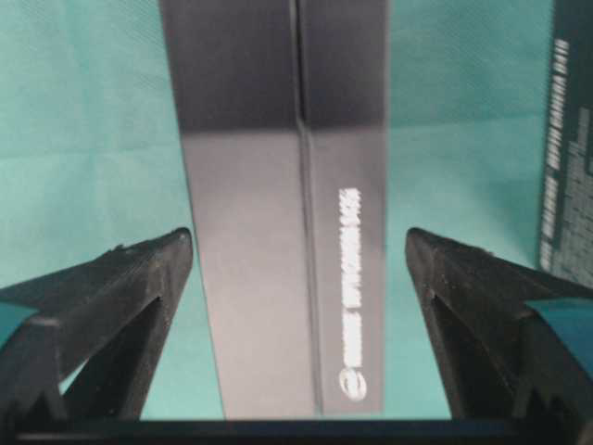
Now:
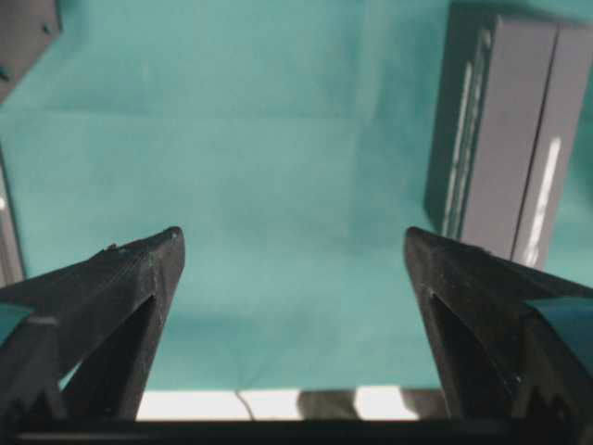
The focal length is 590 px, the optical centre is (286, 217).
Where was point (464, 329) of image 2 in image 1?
on the gripper
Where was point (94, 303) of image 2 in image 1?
on the gripper
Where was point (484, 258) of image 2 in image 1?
on the gripper
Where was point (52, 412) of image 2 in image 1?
on the gripper
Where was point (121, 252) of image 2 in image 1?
on the gripper
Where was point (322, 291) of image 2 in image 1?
hidden
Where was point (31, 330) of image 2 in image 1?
on the gripper
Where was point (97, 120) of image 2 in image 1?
out of view
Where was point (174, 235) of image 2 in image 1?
on the gripper
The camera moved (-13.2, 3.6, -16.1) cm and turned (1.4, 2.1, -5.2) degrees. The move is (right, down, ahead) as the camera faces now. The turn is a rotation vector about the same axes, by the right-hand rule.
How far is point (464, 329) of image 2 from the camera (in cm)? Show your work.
Match in image 1: it moves with the camera, so can't triangulate
Estimated depth ≈ 13.6 cm
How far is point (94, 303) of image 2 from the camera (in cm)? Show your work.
Match in image 1: it moves with the camera, so can't triangulate
Estimated depth ≈ 10.7 cm
